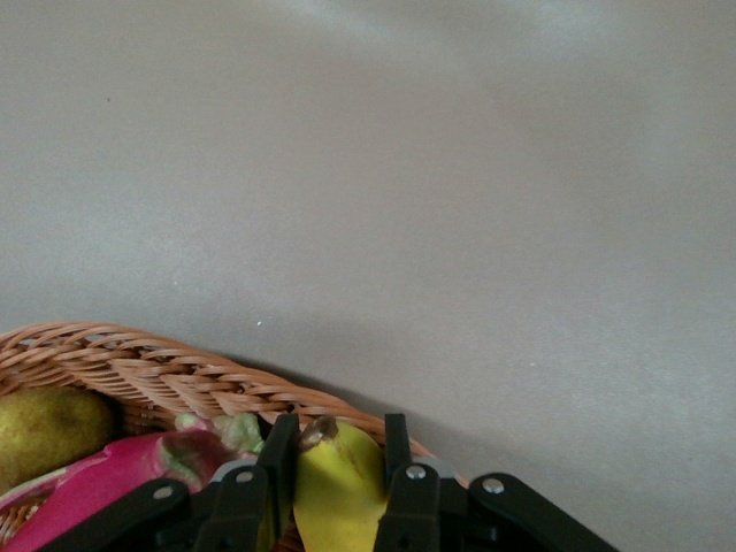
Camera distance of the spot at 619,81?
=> Roughly 9.9 in from the viewpoint.
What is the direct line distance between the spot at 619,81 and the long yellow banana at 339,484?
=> Estimated: 10.1 in.
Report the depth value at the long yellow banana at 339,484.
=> It's roughly 5.4 in from the lens.
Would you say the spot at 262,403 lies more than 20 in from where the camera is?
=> No.
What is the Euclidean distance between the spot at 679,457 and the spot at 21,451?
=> Close to 11.7 in.
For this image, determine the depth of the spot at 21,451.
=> Estimated at 7.4 in.
